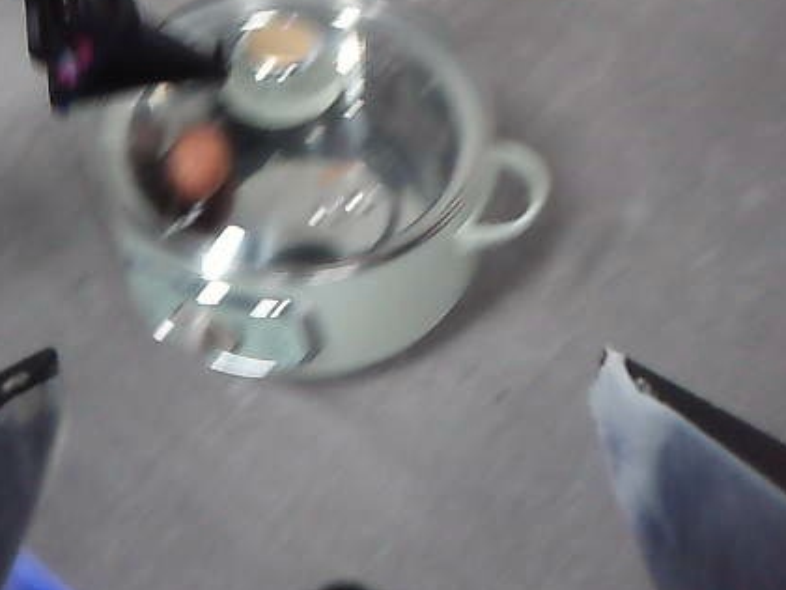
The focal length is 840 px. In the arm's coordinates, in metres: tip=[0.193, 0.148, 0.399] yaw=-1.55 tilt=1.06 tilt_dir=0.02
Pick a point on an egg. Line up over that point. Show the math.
Egg: pixel (200, 159)
Spot straight below the gripper: below the picture
Error right in the picture ≈ -0.080 m
Error up in the picture ≈ 0.304 m
Picture right, in the arm's axes = (cos(yaw), sin(yaw)) = (cos(-1.55), sin(-1.55)) = (0.021, -1.000)
Picture up, in the arm's axes = (-sin(yaw), cos(yaw)) = (1.000, 0.021)
Move = error right * picture right + error up * picture up = -0.080 * (0.021, -1.000) + 0.304 * (1.000, 0.021) = (0.302, 0.086) m
Target = tip + move = (0.193, 0.148) + (0.302, 0.086) = (0.495, 0.234) m
Distance to move = sqrt(0.302^2 + 0.086^2) = 0.314 m
Lined up before the move (within 0.02 m)? 0.314 >= 0.02, so no
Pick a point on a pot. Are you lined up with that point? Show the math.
Pot: pixel (355, 295)
Spot straight below the gripper: below the picture
Error right in the picture ≈ 0.019 m
Error up in the picture ≈ 0.187 m
Picture right, in the arm's axes = (cos(yaw), sin(yaw)) = (cos(-1.55), sin(-1.55)) = (0.021, -1.000)
Picture up, in the arm's axes = (-sin(yaw), cos(yaw)) = (1.000, 0.021)
Move = error right * picture right + error up * picture up = 0.019 * (0.021, -1.000) + 0.187 * (1.000, 0.021) = (0.187, -0.015) m
Target = tip + move = (0.193, 0.148) + (0.187, -0.015) = (0.380, 0.133) m
Distance to move = sqrt(0.187^2 + (-0.015)^2) = 0.188 m
Lined up (within 0.02 m)? 0.188 >= 0.02, so no
